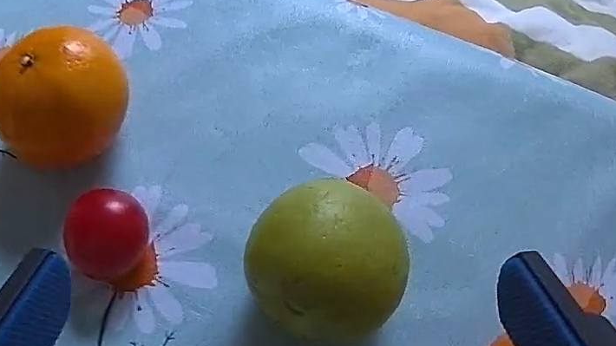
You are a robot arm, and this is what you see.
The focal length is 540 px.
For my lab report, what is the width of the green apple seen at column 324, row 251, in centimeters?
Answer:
5 centimeters
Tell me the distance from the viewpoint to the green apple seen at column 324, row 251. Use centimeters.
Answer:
14 centimeters
